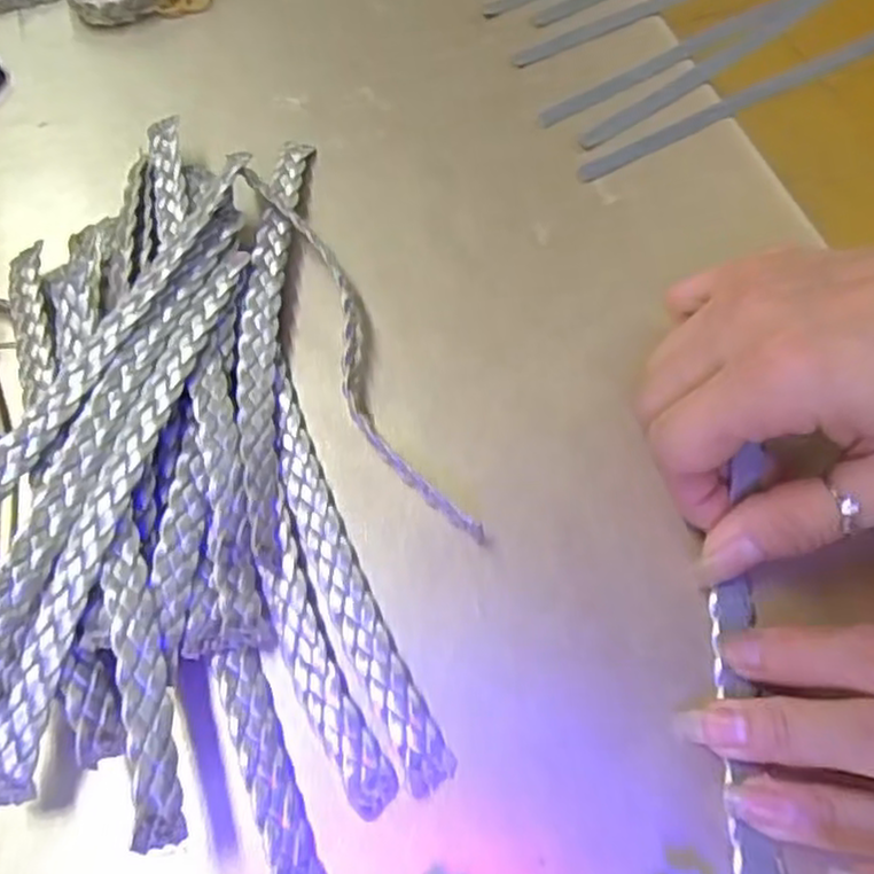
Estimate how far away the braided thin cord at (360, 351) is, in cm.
28.3
